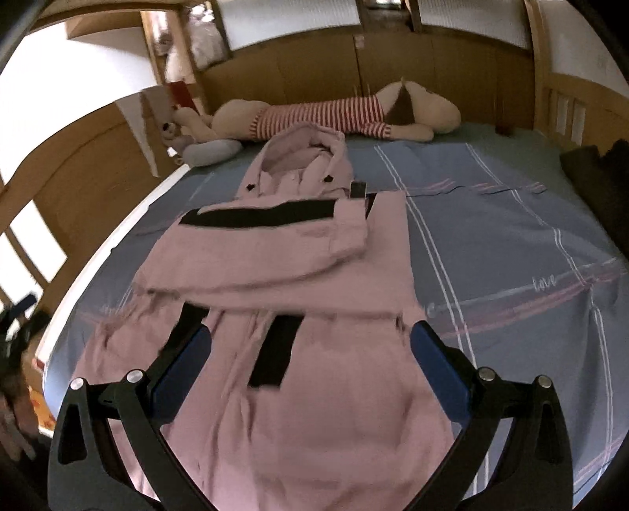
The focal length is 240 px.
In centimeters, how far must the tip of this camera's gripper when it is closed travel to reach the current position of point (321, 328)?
17.1

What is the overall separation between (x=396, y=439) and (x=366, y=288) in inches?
7.22

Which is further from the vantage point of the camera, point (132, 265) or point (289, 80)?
point (289, 80)

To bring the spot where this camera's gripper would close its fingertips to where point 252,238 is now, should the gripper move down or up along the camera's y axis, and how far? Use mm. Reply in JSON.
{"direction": "up", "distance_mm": 65}

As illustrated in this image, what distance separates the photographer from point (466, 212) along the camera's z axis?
1.406ft

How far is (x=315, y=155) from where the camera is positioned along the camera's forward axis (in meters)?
0.657

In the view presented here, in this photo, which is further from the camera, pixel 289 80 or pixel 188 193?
pixel 289 80

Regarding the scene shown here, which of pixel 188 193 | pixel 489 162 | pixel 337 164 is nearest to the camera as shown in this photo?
pixel 337 164

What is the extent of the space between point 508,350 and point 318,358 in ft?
0.833

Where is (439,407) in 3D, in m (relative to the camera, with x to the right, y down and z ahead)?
(0.118, 0.139, 0.172)

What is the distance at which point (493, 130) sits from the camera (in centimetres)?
82.9

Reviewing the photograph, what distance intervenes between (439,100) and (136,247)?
3.830 feet

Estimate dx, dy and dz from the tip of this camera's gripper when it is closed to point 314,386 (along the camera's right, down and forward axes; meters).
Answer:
(0.001, 0.097, 0.098)

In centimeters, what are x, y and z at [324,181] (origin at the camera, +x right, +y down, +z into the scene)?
(2.4, -15.7, 49.3)

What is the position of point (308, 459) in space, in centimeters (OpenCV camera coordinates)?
(-0.4, 17.5, 15.7)

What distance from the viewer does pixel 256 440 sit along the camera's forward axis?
0.578 ft

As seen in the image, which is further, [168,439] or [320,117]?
[320,117]

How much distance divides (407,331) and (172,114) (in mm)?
1196

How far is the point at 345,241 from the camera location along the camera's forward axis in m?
0.320

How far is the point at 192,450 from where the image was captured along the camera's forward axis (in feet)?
0.627

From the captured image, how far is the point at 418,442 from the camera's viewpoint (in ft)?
0.492

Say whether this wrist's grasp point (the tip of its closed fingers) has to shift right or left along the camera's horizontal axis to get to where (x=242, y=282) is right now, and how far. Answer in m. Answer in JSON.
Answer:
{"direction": "left", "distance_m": 0.093}

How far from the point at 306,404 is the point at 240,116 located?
3.428 ft

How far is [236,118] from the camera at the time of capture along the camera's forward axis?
0.880 meters

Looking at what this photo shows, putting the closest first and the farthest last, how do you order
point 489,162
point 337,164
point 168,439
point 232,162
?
1. point 168,439
2. point 337,164
3. point 489,162
4. point 232,162

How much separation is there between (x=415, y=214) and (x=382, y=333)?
0.291 m

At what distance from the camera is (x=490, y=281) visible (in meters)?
0.306
